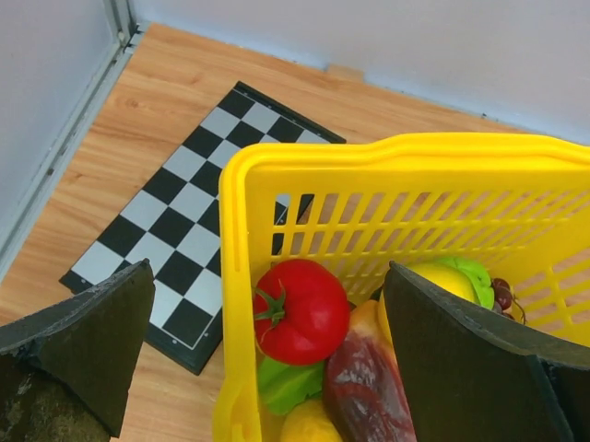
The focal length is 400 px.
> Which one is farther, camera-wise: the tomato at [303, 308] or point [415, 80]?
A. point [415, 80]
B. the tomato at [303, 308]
A
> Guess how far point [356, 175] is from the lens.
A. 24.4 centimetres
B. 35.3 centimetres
A
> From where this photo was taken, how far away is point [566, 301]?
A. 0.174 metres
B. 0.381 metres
B
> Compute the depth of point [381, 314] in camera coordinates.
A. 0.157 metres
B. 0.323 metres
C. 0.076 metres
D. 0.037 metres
B
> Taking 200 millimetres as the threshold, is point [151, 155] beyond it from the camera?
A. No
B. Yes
B
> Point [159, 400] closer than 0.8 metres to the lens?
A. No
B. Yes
B
